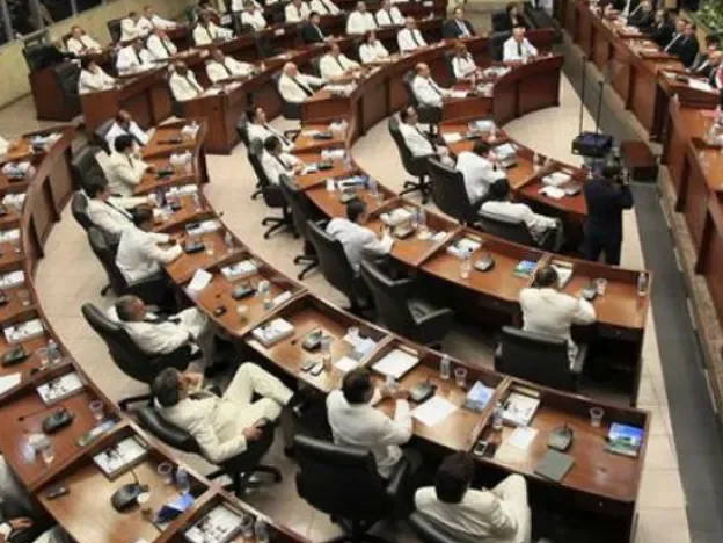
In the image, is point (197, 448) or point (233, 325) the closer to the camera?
point (197, 448)

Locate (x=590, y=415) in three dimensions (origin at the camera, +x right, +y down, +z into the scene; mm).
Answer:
(1377, 870, 4987)

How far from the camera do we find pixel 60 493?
4587mm

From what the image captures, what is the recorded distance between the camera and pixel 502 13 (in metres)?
15.7

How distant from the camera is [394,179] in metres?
10.8

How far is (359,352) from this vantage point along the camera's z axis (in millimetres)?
5743

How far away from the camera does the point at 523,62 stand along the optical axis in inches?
493

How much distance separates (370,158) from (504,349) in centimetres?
628

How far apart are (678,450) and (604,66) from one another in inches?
387

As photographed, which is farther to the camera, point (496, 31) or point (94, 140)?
point (496, 31)

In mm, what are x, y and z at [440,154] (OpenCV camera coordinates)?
(910, -1340, 9417)

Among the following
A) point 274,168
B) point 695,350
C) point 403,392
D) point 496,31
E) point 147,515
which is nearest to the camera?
point 147,515

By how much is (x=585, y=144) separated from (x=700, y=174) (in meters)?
2.19

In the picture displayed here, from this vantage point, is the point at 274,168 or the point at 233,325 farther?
the point at 274,168

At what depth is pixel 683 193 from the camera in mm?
8956

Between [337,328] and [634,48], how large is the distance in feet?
27.4

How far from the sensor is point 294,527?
5.38m

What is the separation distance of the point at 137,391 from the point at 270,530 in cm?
289

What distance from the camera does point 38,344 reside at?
6018mm

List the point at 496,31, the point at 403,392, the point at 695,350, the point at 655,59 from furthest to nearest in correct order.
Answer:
the point at 496,31 → the point at 655,59 → the point at 695,350 → the point at 403,392

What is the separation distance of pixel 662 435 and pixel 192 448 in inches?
134

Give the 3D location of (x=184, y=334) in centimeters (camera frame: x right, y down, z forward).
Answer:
(-135, 48, 616)

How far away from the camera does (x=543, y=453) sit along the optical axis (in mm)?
4765
